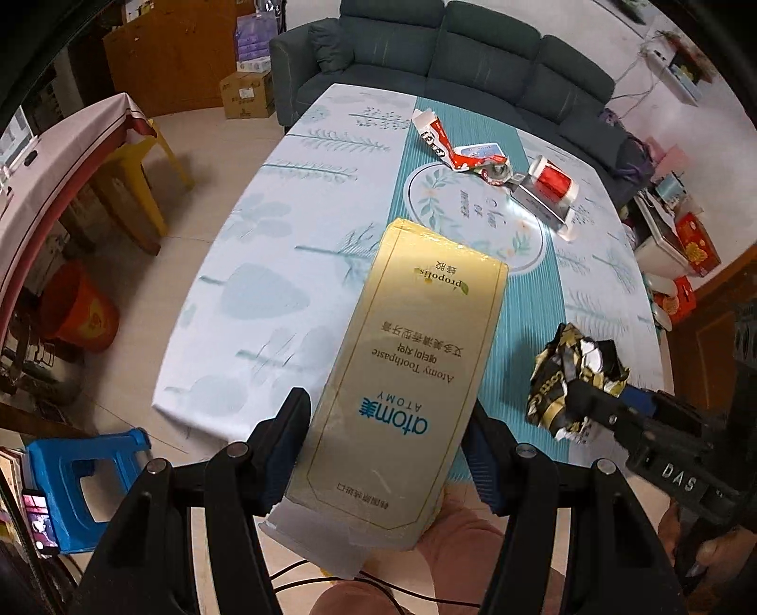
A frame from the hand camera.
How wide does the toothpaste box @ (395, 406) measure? 4.6 cm
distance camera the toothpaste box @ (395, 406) 8.8 cm
